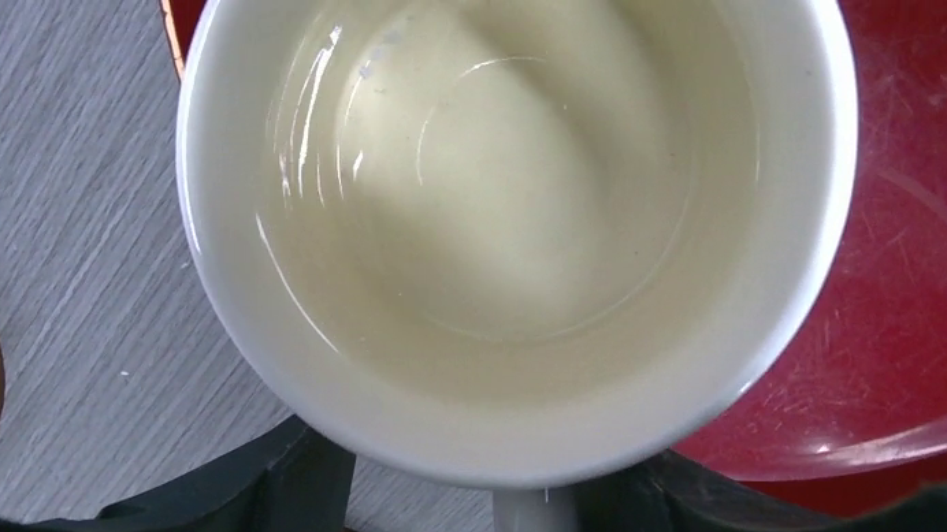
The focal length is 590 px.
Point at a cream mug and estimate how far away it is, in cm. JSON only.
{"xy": [515, 190], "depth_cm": 12.1}
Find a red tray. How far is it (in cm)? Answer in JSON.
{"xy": [910, 375], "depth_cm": 16.7}
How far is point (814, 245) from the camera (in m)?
0.077
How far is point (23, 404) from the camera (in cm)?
19.8
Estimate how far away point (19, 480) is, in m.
0.207
